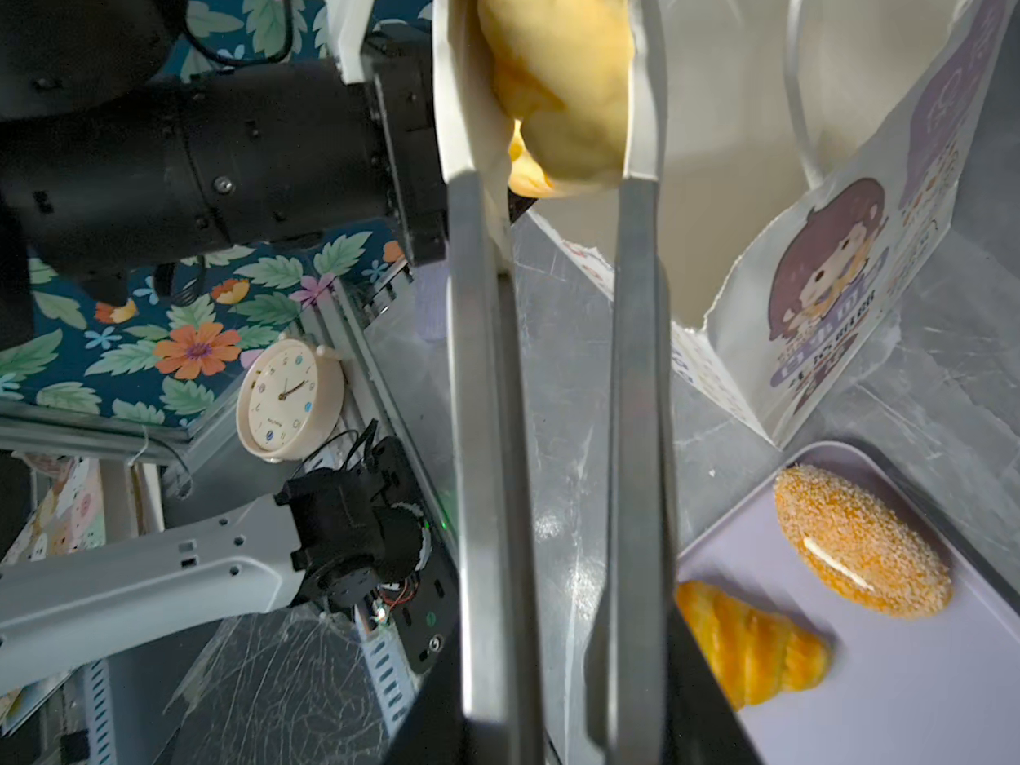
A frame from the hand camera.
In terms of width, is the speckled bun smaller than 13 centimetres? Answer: yes
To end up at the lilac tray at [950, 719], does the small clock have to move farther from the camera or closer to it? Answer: closer
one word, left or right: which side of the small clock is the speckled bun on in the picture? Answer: right
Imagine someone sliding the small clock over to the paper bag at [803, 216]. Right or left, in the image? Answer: right
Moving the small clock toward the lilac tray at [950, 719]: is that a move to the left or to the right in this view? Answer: right
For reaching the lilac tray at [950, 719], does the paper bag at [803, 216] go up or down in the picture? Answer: down
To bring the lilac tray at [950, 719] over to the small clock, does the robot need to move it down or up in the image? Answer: up
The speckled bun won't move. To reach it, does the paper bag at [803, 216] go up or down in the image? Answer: down
